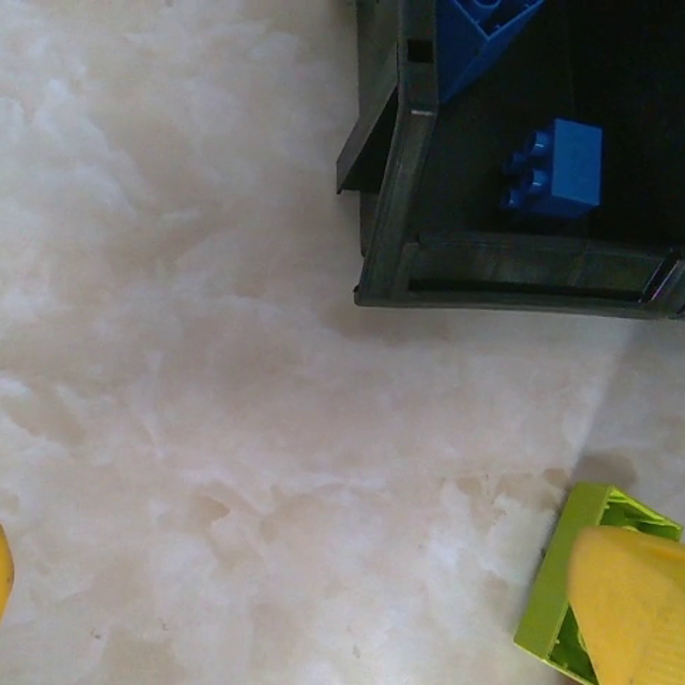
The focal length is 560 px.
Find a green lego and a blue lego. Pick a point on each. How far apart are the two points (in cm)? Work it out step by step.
Green lego: at (545, 634), depth: about 18.6 cm
Blue lego: at (555, 171), depth: about 20.2 cm
Gap in the image plane: about 16.0 cm
Depth gap = 20.2 - 18.6 = 1.6 cm
Distance = sqrt(gap in the image plane^2 + depth gap^2) = sqrt(16.0^2 + 1.6^2) = 16.1 cm
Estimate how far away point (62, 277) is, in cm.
20.1
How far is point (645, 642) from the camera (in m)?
0.076
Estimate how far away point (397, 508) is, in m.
0.204
